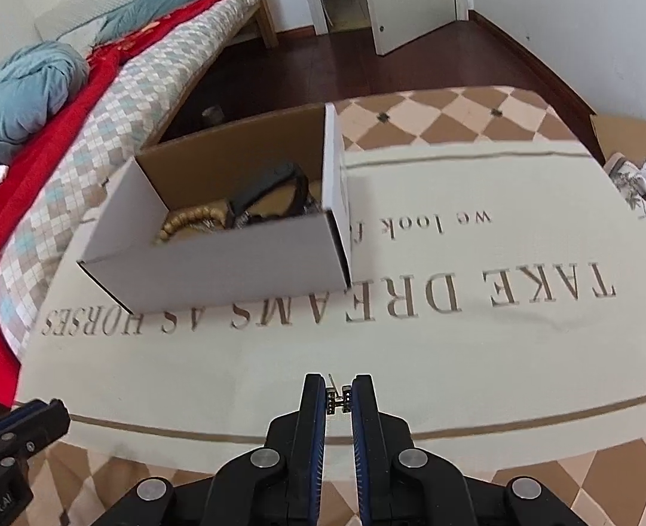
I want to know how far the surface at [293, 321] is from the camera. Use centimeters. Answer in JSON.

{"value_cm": 23.3}

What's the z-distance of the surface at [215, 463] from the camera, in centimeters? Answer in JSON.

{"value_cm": 18.4}

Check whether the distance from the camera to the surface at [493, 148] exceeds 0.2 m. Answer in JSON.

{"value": true}

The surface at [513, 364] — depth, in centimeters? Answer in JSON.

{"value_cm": 18.3}

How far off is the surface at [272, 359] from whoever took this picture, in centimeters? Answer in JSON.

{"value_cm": 21.9}

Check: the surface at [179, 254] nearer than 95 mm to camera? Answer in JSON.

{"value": false}

